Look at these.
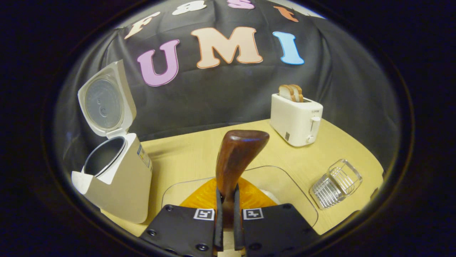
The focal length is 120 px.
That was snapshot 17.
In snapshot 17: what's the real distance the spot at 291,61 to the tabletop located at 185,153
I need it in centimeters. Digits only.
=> 80.9
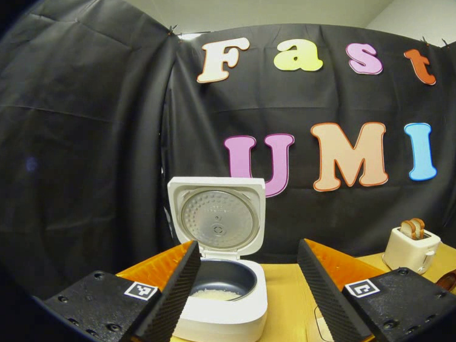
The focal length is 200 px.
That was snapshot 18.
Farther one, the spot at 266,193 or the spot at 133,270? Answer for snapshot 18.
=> spot at 266,193
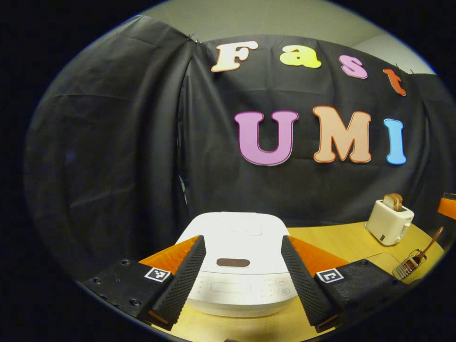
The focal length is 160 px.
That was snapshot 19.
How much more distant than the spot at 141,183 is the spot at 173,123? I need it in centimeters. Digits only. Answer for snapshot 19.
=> 13.0
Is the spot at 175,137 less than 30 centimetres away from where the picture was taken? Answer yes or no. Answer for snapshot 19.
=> No.
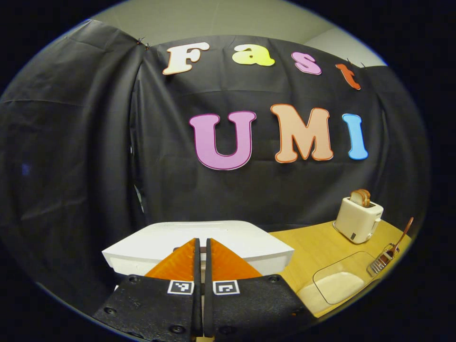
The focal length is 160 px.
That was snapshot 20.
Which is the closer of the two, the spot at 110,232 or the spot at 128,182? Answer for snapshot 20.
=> spot at 110,232
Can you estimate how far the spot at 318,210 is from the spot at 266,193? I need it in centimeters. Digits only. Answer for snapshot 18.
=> 22.6
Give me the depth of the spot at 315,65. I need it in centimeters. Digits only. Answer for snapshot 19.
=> 50.0
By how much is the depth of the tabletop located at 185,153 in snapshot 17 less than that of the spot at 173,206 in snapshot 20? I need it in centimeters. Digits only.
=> 26.2
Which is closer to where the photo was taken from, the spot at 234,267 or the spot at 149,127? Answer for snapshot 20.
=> spot at 234,267
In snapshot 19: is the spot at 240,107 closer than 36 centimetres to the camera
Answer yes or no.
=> No.
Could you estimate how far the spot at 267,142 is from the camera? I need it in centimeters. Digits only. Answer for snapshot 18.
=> 76.2
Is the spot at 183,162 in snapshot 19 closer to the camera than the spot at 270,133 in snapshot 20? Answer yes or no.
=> No.
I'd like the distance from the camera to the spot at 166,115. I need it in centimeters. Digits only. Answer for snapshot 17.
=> 61.7
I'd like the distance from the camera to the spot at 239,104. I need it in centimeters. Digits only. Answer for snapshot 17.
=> 63.8
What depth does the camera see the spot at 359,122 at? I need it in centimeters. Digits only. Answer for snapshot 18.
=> 62.5
